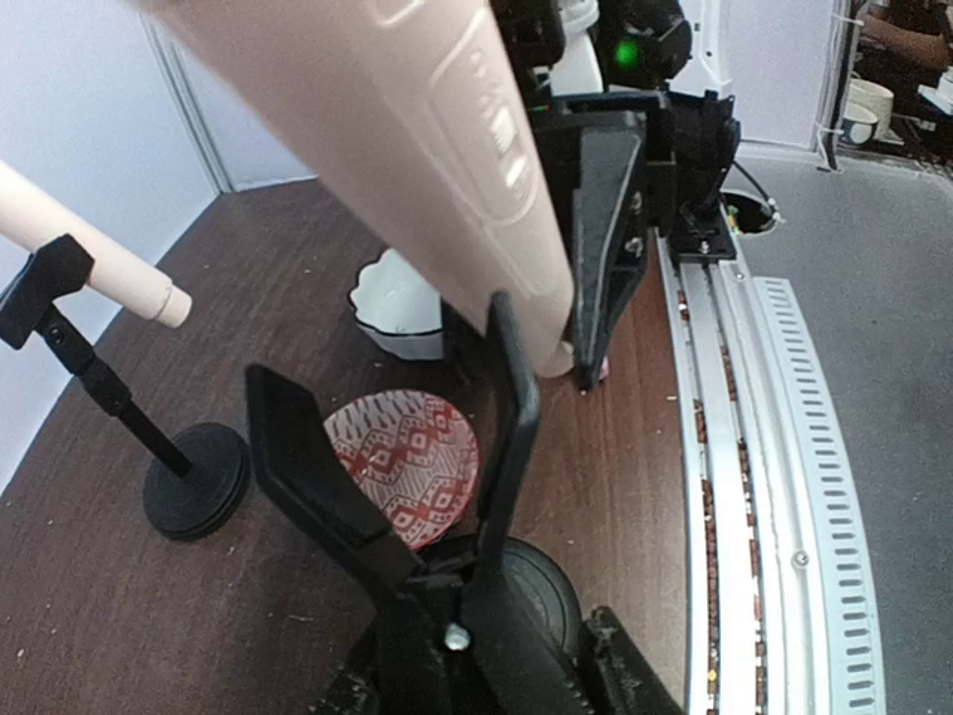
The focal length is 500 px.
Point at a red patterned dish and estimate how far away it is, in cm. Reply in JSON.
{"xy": [405, 443], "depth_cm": 34.4}
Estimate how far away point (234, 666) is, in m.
0.27
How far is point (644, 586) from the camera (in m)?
0.27
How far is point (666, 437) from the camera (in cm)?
34.1
